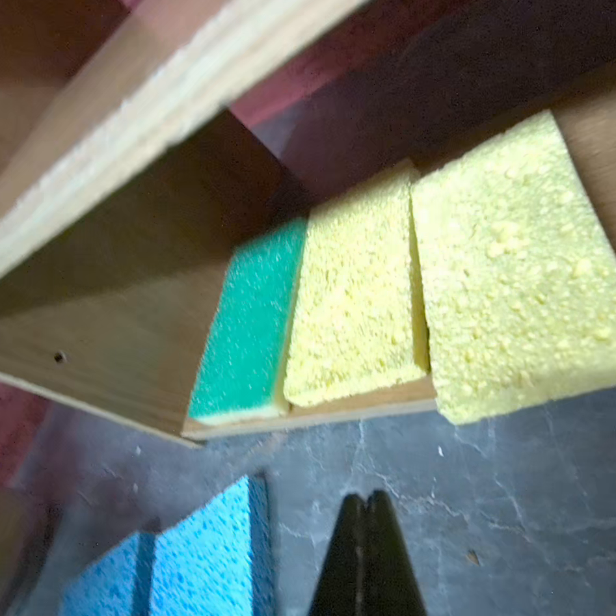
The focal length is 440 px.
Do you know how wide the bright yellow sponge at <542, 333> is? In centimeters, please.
Approximately 7.4 centimeters.
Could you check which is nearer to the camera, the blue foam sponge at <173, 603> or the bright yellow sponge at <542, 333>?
Closer: the bright yellow sponge
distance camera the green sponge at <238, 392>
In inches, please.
Close to 9.3 inches.
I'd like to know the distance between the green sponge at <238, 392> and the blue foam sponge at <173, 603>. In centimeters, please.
Best guess: 10.6 centimeters.
